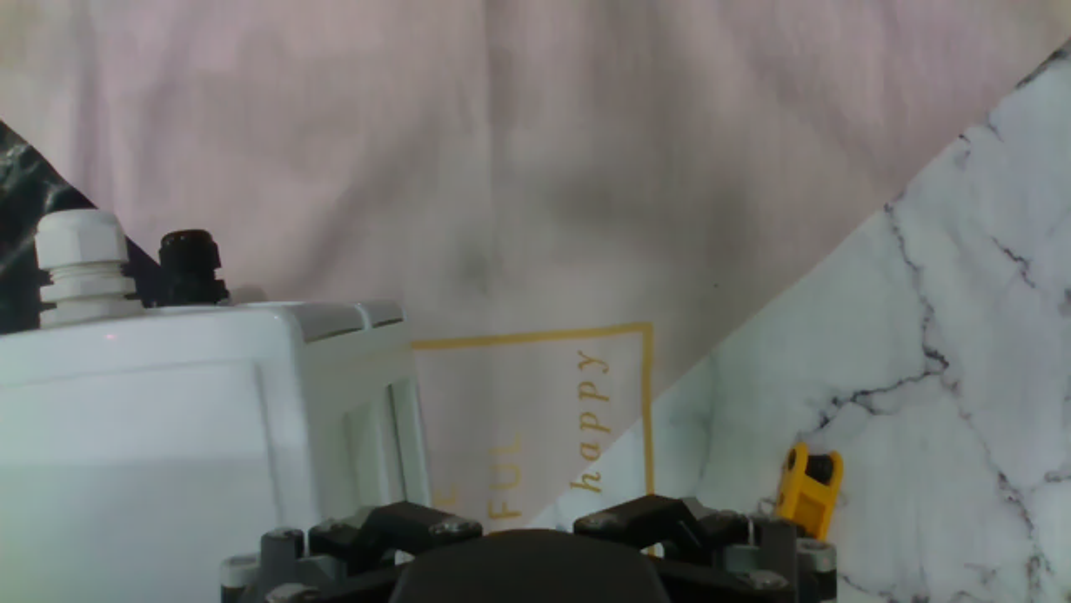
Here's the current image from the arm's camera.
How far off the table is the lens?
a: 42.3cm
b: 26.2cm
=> a
